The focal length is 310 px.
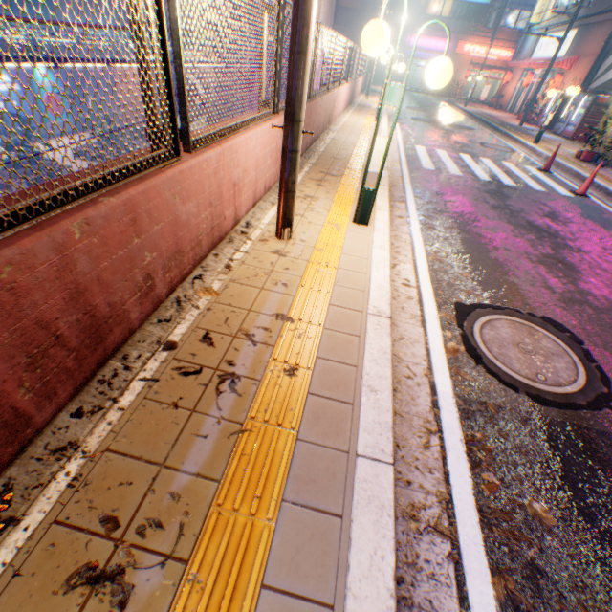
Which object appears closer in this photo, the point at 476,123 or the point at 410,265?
the point at 410,265

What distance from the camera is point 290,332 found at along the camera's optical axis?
258 cm

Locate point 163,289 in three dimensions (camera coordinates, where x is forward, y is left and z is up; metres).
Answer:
(2.54, 1.19, 0.14)

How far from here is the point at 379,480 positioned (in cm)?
175

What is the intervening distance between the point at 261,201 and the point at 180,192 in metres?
2.24

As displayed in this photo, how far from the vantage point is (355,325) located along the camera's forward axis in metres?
2.75

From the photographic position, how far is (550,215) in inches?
263

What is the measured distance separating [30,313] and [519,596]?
285 centimetres

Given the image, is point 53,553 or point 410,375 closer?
point 53,553

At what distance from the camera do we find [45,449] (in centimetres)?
162

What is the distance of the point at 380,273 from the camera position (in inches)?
137

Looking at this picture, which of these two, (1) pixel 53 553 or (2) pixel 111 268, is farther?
(2) pixel 111 268

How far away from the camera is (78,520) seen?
1.44 m

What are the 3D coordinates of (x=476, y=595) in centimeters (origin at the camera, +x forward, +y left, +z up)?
(158, -88, -149)

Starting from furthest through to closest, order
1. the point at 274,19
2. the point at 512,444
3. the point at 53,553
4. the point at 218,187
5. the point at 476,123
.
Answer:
1. the point at 476,123
2. the point at 274,19
3. the point at 218,187
4. the point at 512,444
5. the point at 53,553

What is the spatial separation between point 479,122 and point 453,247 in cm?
2072

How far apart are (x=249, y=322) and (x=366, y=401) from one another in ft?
3.76

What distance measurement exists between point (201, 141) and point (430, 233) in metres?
3.89

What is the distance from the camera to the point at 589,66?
17.6m

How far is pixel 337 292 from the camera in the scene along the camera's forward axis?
10.2ft

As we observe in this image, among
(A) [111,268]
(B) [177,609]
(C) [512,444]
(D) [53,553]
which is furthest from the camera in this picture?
(C) [512,444]

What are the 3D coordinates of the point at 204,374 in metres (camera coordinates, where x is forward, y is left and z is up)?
(2.15, 0.72, -0.48)

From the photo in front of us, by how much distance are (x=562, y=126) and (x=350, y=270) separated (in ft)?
72.2
